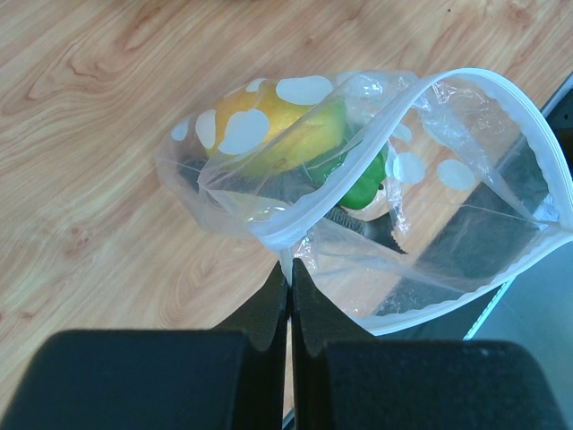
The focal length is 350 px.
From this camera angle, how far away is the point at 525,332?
478 mm

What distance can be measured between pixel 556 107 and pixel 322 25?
34.5cm

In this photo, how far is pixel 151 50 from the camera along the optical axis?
0.967 ft

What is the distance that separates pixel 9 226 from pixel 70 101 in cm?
11.0

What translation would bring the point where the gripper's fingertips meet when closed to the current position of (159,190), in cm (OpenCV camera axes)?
(-11.6, -4.5, 15.9)

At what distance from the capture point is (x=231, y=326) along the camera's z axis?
77 mm

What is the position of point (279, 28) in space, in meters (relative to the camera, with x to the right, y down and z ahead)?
(-0.012, -0.180, 0.330)

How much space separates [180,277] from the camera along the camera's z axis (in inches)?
12.62

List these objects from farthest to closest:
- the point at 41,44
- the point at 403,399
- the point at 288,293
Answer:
the point at 41,44 → the point at 288,293 → the point at 403,399

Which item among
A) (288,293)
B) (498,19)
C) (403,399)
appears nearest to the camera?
(403,399)

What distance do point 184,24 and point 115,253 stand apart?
8.16 inches

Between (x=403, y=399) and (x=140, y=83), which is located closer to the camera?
(x=403, y=399)

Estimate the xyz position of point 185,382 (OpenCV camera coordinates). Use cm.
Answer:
(-0.9, 1.4, 3.0)

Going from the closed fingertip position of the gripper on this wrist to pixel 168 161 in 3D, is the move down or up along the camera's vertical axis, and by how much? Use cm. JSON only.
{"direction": "up", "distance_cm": 6.9}

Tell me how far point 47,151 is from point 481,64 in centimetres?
46.3

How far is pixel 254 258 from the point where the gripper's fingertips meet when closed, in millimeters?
198

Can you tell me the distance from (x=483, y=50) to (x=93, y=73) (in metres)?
0.421

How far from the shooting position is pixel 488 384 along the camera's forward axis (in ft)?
0.098

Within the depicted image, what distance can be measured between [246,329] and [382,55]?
368 mm

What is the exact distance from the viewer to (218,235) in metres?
0.329

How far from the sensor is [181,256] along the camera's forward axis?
31.9 centimetres

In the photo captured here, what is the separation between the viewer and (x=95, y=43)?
281mm

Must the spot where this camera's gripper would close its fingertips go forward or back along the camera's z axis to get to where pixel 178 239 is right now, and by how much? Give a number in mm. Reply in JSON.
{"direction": "forward", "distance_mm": 168}

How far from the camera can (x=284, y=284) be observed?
0.110 metres

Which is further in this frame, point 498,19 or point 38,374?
point 498,19

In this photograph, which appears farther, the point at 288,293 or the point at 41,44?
the point at 41,44

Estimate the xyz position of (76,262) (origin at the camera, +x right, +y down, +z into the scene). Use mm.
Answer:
(-182, 37, 291)
